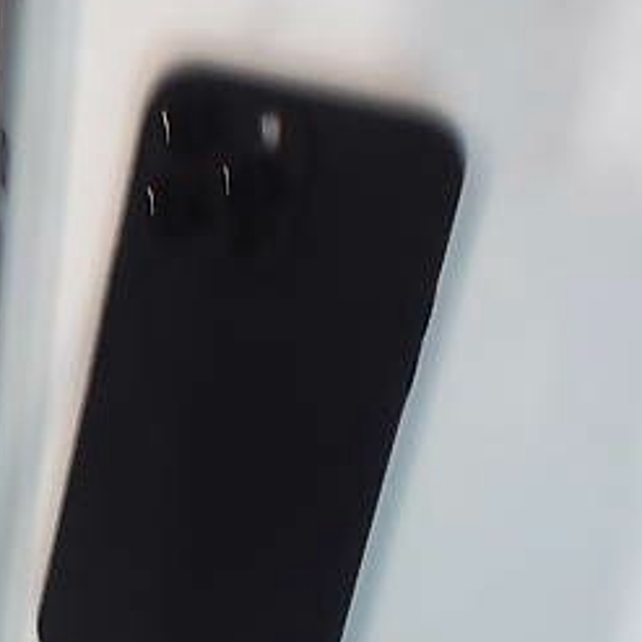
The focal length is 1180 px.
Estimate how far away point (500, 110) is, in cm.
27.7
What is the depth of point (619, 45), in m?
0.268
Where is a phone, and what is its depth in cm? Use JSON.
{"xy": [258, 409], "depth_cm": 29.6}
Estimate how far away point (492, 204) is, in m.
0.281
